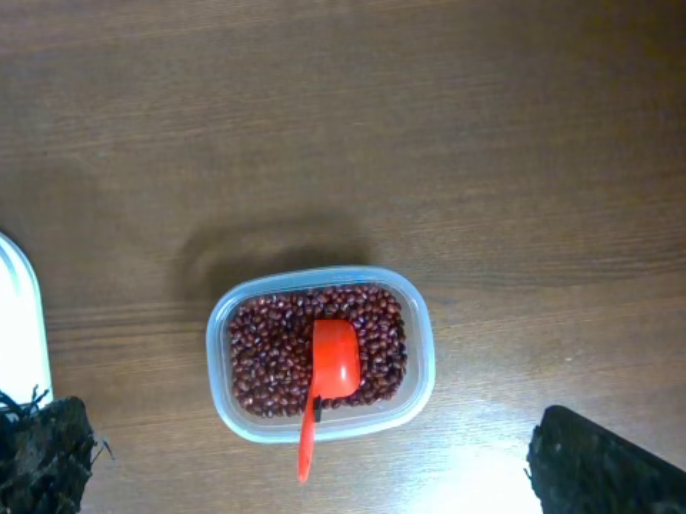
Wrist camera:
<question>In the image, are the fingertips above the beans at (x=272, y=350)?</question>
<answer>No.</answer>
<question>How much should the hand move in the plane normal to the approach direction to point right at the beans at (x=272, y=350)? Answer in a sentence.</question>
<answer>The in-plane displacement from the gripper axis to the beans at (x=272, y=350) amounts to 3.6 centimetres to the left and 14.2 centimetres down.</answer>
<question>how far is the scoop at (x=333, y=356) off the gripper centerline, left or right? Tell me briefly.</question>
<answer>Just about 1.0 centimetres to the right.</answer>
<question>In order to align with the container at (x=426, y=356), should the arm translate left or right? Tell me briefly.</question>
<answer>From what I can see, right.</answer>
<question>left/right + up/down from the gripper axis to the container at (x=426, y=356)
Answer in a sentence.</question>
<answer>Go 7.7 centimetres to the right and 13.3 centimetres down.</answer>
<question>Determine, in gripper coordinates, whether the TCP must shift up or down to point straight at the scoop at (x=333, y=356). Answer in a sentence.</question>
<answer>In the gripper's own frame, the vertical direction toward the scoop at (x=333, y=356) is down.</answer>
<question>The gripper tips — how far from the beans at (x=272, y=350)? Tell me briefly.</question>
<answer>Looks like 26.4 centimetres.</answer>
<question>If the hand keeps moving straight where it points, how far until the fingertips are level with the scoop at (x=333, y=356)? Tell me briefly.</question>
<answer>The scoop at (x=333, y=356): 19.9 centimetres.</answer>
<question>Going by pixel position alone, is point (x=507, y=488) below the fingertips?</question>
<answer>Yes.</answer>
